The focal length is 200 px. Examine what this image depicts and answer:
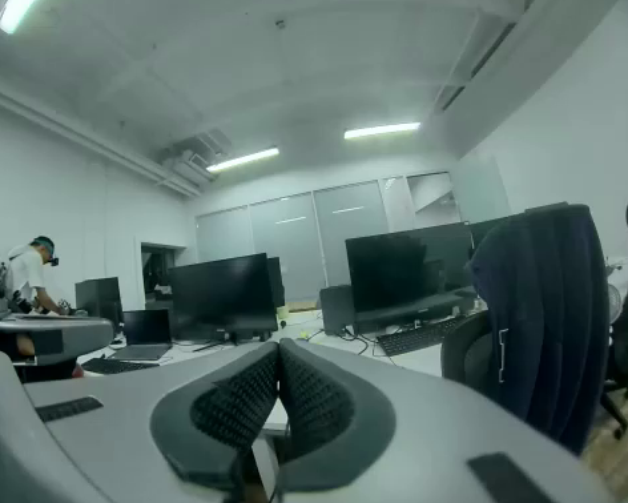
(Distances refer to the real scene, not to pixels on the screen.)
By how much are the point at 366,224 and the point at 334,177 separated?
3.511 feet

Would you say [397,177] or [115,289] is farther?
[397,177]

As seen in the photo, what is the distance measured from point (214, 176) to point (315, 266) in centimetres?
281.3

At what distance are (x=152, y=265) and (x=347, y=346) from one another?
3859 mm

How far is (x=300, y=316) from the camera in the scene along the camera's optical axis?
156.6cm

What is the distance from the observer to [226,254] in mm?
3710

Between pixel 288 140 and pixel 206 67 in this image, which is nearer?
pixel 206 67

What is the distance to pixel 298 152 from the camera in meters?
3.792

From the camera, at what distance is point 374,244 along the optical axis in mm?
906

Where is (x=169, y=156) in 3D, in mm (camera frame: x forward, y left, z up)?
(2999, 2712, 1834)

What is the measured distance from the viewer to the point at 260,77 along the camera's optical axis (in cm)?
223.7

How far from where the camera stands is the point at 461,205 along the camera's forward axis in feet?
11.956

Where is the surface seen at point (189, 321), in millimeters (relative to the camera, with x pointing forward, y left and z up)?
(995, 699, -417)

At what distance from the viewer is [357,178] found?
3.752 meters

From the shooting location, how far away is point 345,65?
2.361 meters

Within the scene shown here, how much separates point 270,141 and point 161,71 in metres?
2.436

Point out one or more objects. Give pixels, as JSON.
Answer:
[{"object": "person", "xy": [28, 270]}]

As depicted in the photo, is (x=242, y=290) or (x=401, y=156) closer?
(x=242, y=290)
